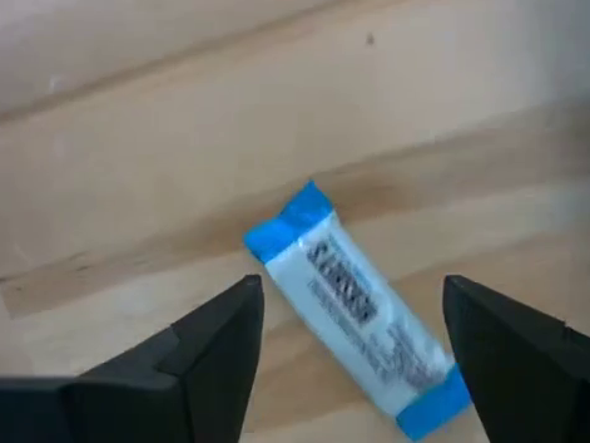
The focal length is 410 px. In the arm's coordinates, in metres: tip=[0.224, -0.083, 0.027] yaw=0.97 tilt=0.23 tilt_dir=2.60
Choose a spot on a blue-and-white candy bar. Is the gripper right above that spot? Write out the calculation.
Blue-and-white candy bar: pixel (352, 320)
Where the gripper would land: (348, 265)
Offset right in the picture ≈ 0.002 m
Offset up in the picture ≈ -0.019 m
Picture right, in the arm's axes = (cos(yaw), sin(yaw)) = (cos(0.97), sin(0.97)) = (0.565, 0.825)
Picture up, in the arm's axes = (-sin(yaw), cos(yaw)) = (-0.825, 0.565)
Move = offset right × picture right + offset up × picture up = 0.002 × (0.565, 0.825) + (-0.019) × (-0.825, 0.565) = (0.017, -0.009) m
Target = tip + move = (0.224, -0.083) + (0.017, -0.009) = (0.241, -0.092) m
Distance to move = √(0.017² + (-0.009)²) = 0.019 m
Lined up (within 0.02 m)? 0.019 < 0.02, so yes
